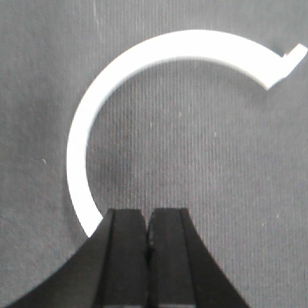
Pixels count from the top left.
Relative to the camera, the PVC pipe at x=113, y=67 sits at a depth of 21 centimeters.
The spot at pixel x=246, y=62 and the PVC pipe at x=113, y=67 are 9 centimeters apart.
From where the picture was taken, the spot at pixel x=246, y=62 is about 21 centimeters away.
The estimated depth of the spot at pixel x=50, y=149 from the camera is 21 centimeters.
Between the spot at pixel x=293, y=96 and the spot at pixel x=164, y=249, the lens is nearest to the spot at pixel x=164, y=249.
The vector from the spot at pixel x=164, y=249 to the spot at pixel x=50, y=149 has a length of 14 centimeters.
The range from the camera to the spot at pixel x=259, y=228 is 22 centimeters.
